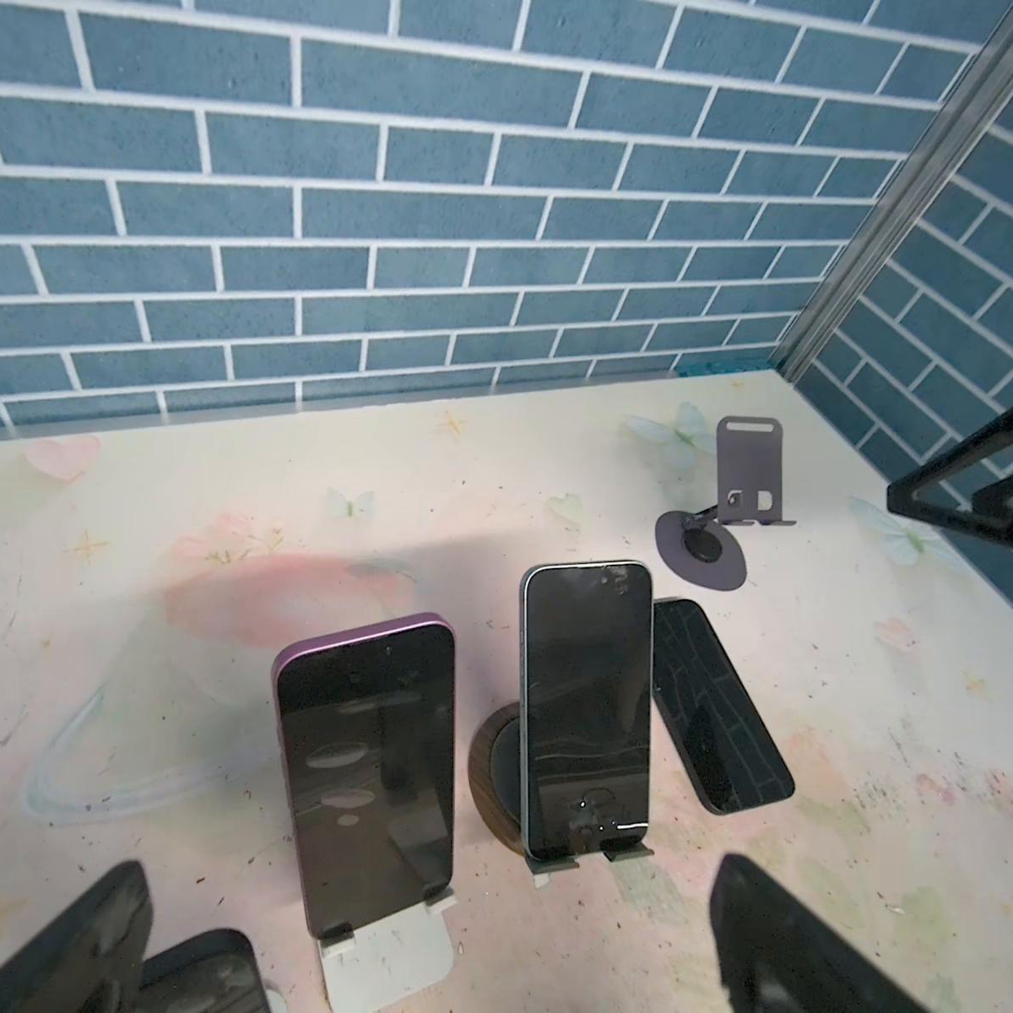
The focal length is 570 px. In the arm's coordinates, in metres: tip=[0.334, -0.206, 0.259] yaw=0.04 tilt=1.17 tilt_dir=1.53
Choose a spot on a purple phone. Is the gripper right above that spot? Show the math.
Purple phone: at (365, 772)
Going straight down, the gripper lands at: (339, 983)
Offset right in the picture: about -0.002 m
Offset up in the picture: about 0.057 m
Picture right, in the arm's axes = (cos(yaw), sin(yaw)) = (cos(0.04), sin(0.04)) = (0.999, 0.040)
Picture up, in the arm's axes = (-sin(yaw), cos(yaw)) = (-0.040, 0.999)
Move = offset right * picture right + offset up * picture up = -0.002 * (0.999, 0.040) + 0.057 * (-0.040, 0.999) = (-0.004, 0.057) m
Goal = tip + move = (0.334, -0.206) + (-0.004, 0.057) = (0.330, -0.149) m
Distance to move = sqrt((-0.004)^2 + 0.057^2) = 0.057 m
Lined up (within 0.02 m)? 0.057 >= 0.02, so no
